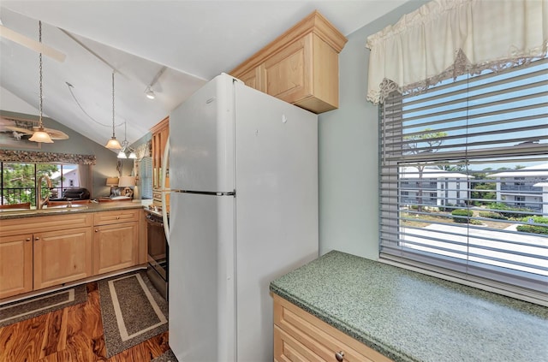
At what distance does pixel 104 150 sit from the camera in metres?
6.79

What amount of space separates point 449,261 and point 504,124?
0.70 metres

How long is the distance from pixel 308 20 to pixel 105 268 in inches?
137

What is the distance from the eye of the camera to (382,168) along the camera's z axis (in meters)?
1.33

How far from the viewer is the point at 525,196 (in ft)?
3.00

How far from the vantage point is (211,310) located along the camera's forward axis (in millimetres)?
1070

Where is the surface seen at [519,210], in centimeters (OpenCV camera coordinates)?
(106, 13, 93)

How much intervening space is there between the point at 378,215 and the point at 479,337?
0.72m

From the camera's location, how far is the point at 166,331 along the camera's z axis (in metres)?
1.83

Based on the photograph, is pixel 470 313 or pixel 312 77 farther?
pixel 312 77

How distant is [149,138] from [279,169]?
439 centimetres

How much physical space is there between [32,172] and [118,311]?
6.43 m

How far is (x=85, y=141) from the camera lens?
6.55m

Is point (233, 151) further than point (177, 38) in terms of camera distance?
No

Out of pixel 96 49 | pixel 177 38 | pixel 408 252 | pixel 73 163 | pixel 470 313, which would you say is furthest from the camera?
pixel 73 163

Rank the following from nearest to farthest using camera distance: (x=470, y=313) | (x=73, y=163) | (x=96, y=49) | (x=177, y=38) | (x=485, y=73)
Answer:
1. (x=470, y=313)
2. (x=485, y=73)
3. (x=177, y=38)
4. (x=96, y=49)
5. (x=73, y=163)

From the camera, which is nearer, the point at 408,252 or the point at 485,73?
the point at 485,73

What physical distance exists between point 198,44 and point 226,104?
37.5 inches

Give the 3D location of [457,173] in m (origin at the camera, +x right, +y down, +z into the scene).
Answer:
(0.92, -0.04, 1.08)

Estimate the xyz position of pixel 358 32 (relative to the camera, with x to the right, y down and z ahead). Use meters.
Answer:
(0.55, -0.97, 1.41)

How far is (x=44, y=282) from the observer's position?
2.37 m

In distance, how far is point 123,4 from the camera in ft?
4.26

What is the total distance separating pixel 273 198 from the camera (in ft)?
4.05
